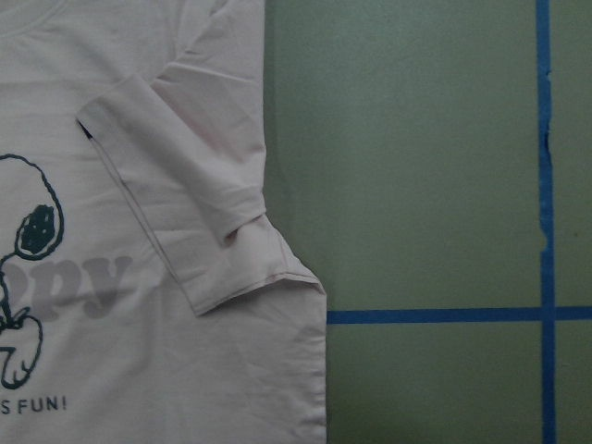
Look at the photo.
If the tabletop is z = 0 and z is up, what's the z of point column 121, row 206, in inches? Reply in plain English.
It's 0.0 inches up.
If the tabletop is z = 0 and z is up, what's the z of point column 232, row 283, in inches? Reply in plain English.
Its height is 0.8 inches.
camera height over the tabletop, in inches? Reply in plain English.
The camera is at 12.2 inches.
